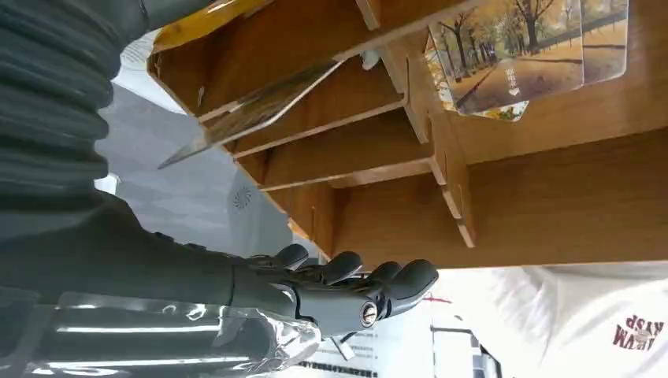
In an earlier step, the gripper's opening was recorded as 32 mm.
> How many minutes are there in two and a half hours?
150 minutes.
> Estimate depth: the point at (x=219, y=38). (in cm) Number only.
17.7
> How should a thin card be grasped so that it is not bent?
Gently, by its edges.
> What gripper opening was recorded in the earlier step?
The recorded gripper opening was 32 mm.
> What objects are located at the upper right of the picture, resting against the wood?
They are printed cards showing an autumn scene with trees.
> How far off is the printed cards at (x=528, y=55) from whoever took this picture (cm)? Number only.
14.6
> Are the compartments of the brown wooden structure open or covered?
They are open.
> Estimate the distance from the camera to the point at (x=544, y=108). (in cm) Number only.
16.8
